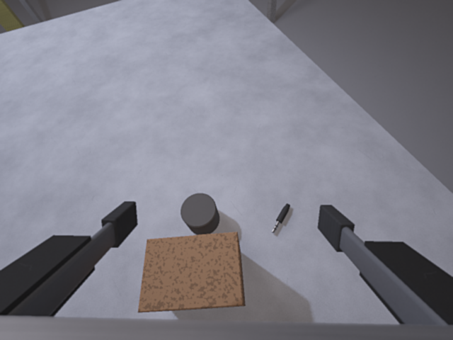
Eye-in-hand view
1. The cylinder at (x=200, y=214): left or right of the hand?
left
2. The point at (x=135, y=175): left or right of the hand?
left
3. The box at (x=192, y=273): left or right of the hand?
left
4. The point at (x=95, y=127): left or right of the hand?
left
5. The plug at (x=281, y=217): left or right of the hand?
right
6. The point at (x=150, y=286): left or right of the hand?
left
